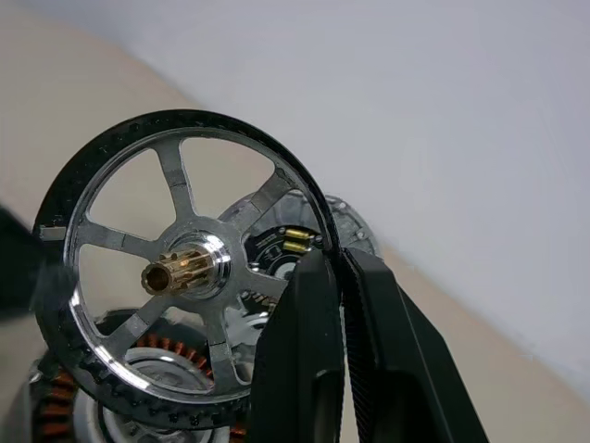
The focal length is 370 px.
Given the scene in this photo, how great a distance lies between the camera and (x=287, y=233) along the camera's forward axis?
7.29 inches

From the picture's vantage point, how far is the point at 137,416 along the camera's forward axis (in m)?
0.101

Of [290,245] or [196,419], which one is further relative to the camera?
[290,245]

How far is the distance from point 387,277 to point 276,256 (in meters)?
0.115

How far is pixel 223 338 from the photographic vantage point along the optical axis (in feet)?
0.358

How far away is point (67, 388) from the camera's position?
0.128m

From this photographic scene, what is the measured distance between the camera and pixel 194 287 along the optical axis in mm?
93

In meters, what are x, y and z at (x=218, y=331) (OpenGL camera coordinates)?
(-0.023, -0.033, -0.108)

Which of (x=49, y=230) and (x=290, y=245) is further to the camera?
(x=290, y=245)

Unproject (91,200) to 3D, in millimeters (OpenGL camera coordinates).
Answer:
(-58, 6, -103)

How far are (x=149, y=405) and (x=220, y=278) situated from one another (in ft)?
0.141

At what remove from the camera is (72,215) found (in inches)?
4.02

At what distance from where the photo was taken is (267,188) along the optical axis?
0.328 ft

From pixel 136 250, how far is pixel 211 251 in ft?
0.090

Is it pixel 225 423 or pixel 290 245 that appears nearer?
pixel 225 423

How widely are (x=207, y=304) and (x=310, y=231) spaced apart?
0.298 feet

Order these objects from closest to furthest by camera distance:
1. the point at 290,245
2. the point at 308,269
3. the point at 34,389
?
the point at 308,269, the point at 34,389, the point at 290,245

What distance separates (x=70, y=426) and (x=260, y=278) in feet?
0.293

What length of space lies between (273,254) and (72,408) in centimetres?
10.3

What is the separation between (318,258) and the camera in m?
0.090

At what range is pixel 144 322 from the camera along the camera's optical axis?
0.111m

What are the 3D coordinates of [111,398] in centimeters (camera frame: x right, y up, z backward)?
(-5.2, -5.0, -10.1)

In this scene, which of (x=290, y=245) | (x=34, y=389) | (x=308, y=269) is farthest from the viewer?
(x=290, y=245)
